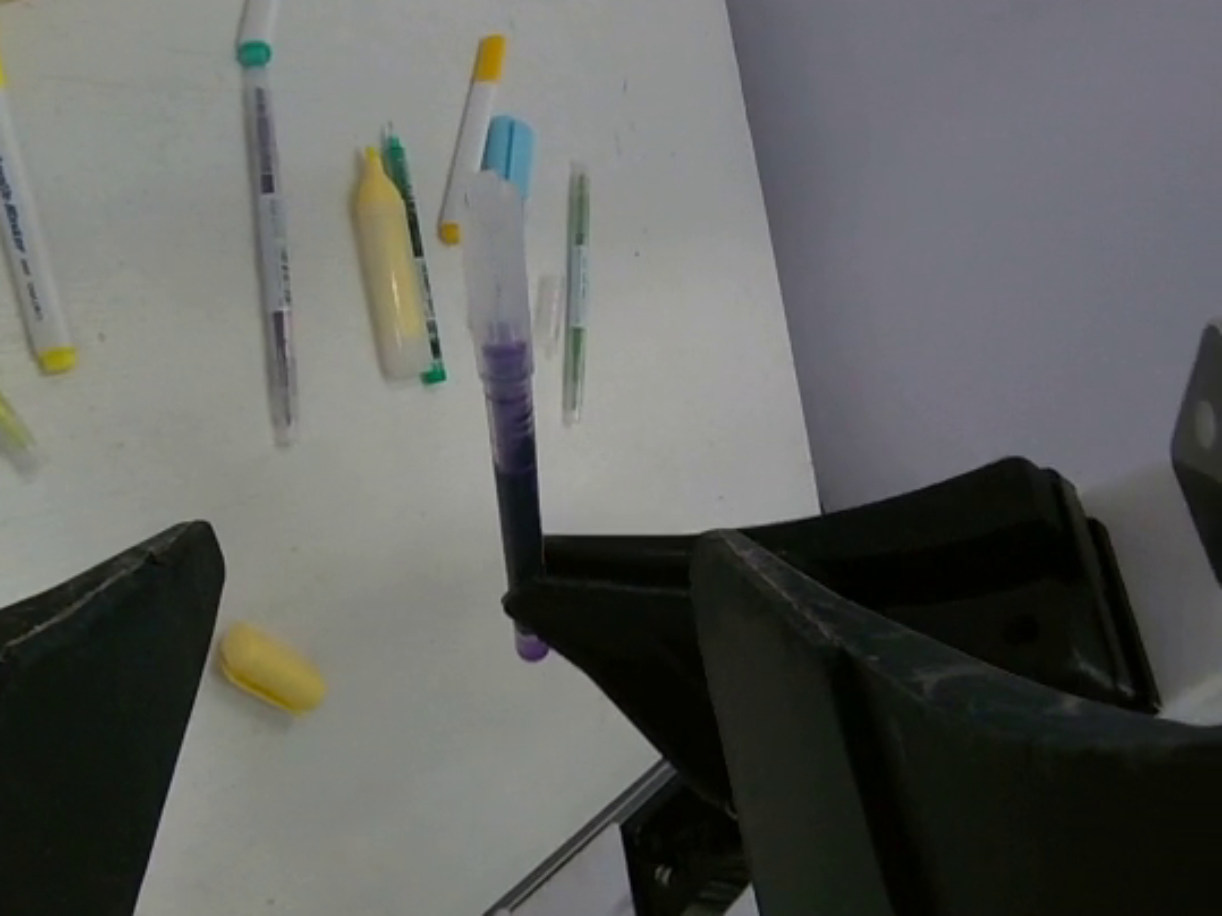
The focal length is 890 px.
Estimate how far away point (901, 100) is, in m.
0.661
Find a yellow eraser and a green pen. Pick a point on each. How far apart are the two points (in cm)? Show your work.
Yellow eraser: at (261, 665), depth ~ 32.6 cm
Green pen: at (393, 155), depth ~ 41.2 cm
Difference in the image plane ~ 21.9 cm
Depth difference = 41.2 - 32.6 = 8.6 cm
Total distance = sqrt(difference in the image plane**2 + depth difference**2) = sqrt(21.9**2 + 8.6**2) = 23.5 cm
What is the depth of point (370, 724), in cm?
38.2
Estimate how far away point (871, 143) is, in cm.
68.2
